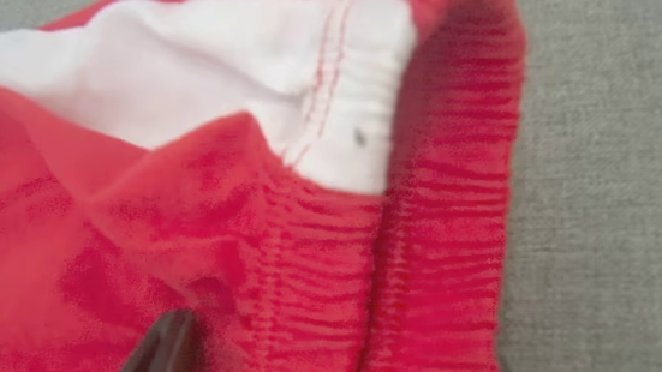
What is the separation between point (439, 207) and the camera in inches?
3.68

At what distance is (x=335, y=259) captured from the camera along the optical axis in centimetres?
8.8

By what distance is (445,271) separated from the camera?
8.9cm

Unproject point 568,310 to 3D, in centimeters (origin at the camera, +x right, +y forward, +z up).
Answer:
(4.0, 9.6, -2.0)

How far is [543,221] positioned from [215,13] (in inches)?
2.76

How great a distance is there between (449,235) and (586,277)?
0.027 metres

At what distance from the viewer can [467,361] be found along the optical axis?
82mm

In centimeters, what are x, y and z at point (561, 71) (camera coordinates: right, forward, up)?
(4.8, 12.9, 2.3)

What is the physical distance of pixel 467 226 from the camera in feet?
0.304

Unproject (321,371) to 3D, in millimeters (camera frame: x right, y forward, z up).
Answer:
(-1, 84, -27)

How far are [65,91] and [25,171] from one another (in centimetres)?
2.0

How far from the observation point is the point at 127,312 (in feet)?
0.370

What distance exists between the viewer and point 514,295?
0.327ft

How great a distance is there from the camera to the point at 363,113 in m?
0.093

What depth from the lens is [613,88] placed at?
0.122 m
